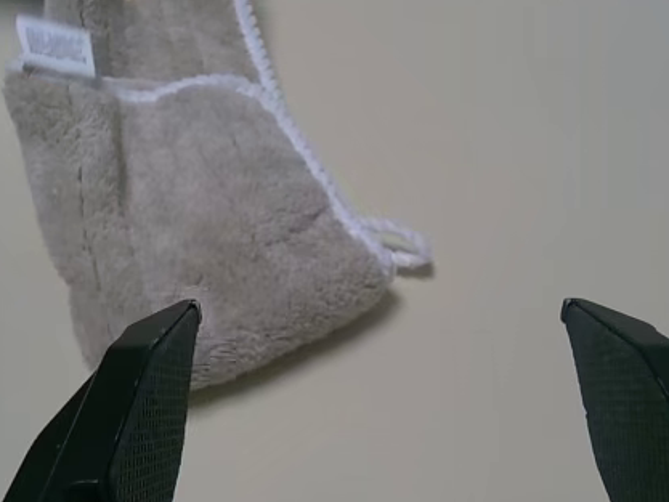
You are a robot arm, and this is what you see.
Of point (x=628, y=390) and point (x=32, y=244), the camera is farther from point (x=32, y=244).
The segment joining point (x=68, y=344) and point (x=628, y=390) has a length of 22 cm.
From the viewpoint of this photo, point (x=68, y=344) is 26 cm away.
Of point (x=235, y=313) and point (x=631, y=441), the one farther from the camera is point (x=235, y=313).
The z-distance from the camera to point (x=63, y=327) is 26 cm.
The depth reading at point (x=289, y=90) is 33 cm.
